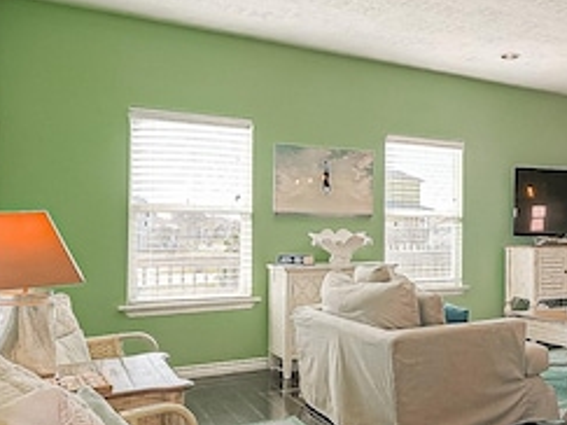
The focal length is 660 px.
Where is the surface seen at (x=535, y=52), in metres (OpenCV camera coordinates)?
(2.24, -1.44, 5.49)

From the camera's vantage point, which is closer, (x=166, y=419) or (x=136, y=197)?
(x=166, y=419)

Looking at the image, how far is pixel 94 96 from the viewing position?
5.48 metres

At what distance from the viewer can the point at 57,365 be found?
294 centimetres

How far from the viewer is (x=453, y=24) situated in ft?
16.1

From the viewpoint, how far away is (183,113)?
18.6 feet

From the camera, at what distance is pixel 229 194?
19.2ft

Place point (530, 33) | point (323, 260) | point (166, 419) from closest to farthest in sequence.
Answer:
point (166, 419)
point (530, 33)
point (323, 260)

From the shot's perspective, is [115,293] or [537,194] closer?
[115,293]

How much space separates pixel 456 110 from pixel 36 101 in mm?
3696

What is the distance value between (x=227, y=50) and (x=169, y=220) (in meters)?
1.48

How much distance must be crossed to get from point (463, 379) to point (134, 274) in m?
2.94

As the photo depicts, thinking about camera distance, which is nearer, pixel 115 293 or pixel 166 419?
pixel 166 419

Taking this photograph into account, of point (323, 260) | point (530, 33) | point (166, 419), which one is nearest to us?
point (166, 419)

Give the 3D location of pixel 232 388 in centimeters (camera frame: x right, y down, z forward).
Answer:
(-32, 132, 522)

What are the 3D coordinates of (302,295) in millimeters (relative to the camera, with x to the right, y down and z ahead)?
(200, 674, 5498)

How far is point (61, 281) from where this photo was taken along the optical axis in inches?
112

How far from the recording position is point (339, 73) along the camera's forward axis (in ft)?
20.1

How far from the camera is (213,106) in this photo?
18.8 ft

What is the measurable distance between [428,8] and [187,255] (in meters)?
2.76

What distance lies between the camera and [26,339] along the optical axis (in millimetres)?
2913

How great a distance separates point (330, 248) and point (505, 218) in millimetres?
2247

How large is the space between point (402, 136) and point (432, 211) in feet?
2.74
